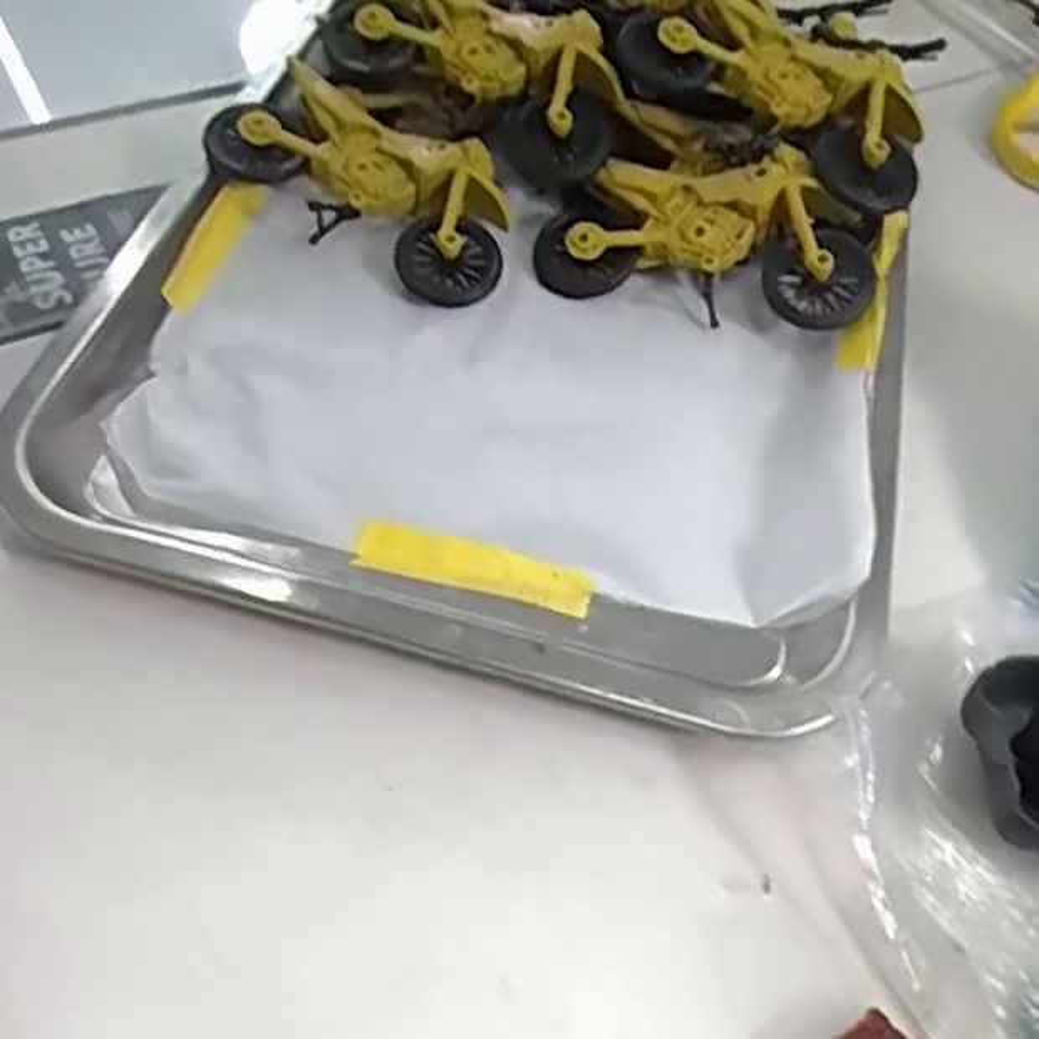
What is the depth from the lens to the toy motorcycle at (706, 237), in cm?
38.9
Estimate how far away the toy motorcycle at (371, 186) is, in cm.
39.3
